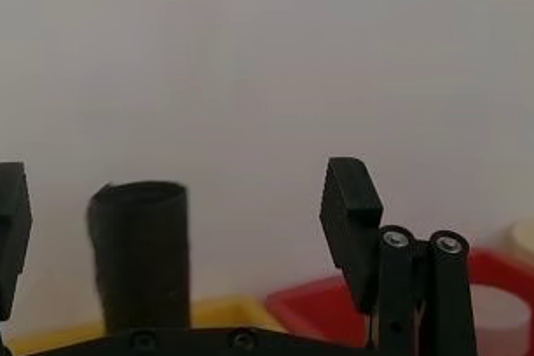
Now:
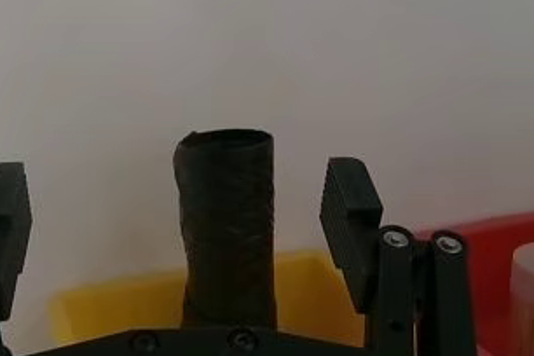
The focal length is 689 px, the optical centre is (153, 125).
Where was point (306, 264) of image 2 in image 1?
[227, 312]
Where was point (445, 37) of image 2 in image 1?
[366, 81]
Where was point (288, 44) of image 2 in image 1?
[209, 90]
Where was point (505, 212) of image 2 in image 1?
hidden
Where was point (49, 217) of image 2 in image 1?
out of view
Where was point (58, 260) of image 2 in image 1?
out of view
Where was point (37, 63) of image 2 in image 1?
out of view
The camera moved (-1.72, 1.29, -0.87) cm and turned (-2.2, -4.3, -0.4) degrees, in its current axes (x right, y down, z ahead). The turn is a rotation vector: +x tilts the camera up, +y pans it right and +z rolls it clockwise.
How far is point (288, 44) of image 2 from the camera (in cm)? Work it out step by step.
Match in image 1: (209, 90)
Lens distortion: small
Without the rotation = (209, 90) rotated by (2.2, 4.3, 0.4) degrees = (262, 64)
Parallax in x = 262 - 288 = -26 px
Pixels from centre = 262 - 153 = 109 px
Depth = (focal length * move right - pixels from centre * move ahead) / parallax = (689 * (-1.72) - 109 * (-0.87)) / (-26) = (-1185.08 - (-94.83)) / (-26) = -1090.25 / (-26) = 41.9 cm
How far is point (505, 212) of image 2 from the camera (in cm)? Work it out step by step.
Match in image 1: hidden, so can't triangulate
Estimated depth: about 49.1 cm
